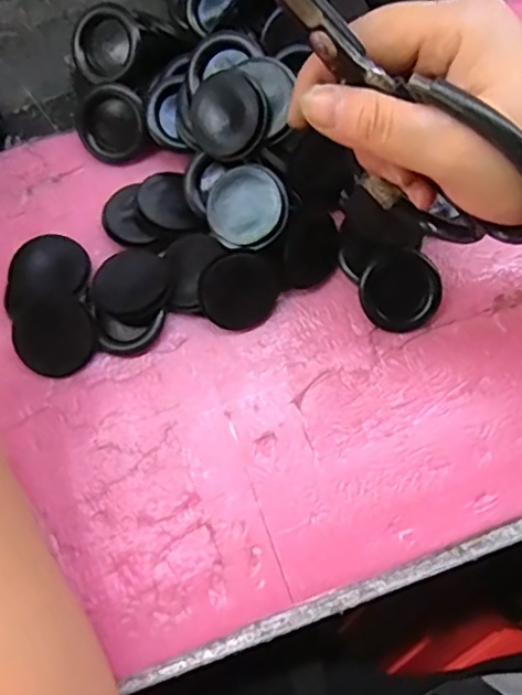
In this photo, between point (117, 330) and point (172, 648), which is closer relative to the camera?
point (172, 648)

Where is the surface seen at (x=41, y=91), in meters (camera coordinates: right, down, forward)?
(-0.131, -0.153, 0.382)

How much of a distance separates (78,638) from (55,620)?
0.58 inches

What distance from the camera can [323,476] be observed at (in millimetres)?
318

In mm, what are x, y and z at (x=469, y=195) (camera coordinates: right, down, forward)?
(76, -55, 233)

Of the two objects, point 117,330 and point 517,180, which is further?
point 117,330

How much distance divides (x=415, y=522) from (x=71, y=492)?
0.552 feet

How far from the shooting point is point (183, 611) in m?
0.304

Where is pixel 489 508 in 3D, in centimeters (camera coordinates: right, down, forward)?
(11.1, 7.8, 31.5)

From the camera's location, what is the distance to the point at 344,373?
33.2 cm

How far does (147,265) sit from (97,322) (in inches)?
1.57

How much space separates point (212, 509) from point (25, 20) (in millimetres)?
316

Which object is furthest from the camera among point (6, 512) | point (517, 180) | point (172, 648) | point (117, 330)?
point (117, 330)

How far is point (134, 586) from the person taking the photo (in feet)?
1.006

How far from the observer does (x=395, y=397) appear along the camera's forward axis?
1.071 ft

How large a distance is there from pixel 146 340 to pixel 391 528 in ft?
0.506

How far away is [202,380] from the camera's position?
1.092 feet

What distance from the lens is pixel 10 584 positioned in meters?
0.259

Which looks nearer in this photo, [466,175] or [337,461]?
[466,175]

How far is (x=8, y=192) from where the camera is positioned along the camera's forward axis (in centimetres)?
36.0

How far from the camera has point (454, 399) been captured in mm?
326

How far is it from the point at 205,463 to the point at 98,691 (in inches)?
4.18

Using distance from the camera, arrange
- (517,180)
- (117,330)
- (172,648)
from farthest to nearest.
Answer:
(117,330), (172,648), (517,180)
